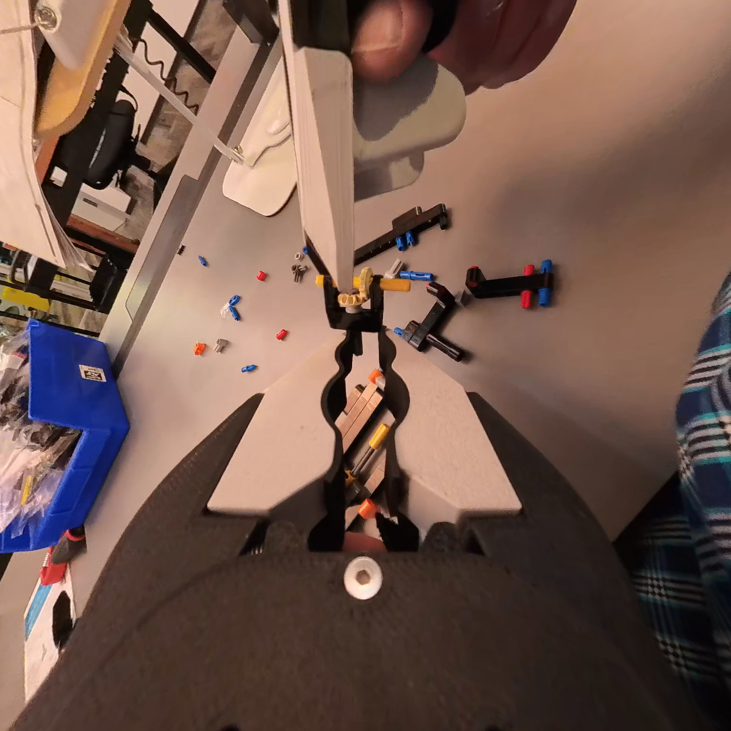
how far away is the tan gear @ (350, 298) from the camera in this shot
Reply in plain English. The depth of the tan gear @ (350, 298) is 12.4 cm.
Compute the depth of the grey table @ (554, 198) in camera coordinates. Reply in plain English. In camera coordinates, the grey table @ (554, 198) has a depth of 16.9 cm.
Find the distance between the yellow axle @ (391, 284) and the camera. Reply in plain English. The yellow axle @ (391, 284) appears at a camera distance of 12.2 cm.
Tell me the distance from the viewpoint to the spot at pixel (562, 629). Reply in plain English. The spot at pixel (562, 629) sits 4.4 cm from the camera.
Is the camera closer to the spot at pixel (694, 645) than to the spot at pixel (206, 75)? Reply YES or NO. YES
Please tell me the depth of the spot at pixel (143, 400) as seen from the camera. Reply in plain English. The distance from the camera to the spot at pixel (143, 400) is 42.8 cm.
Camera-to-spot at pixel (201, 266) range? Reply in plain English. In this image, the depth of the spot at pixel (201, 266) is roughly 40.8 cm.
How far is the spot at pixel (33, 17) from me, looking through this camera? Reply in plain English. The spot at pixel (33, 17) sits 19.3 cm from the camera.
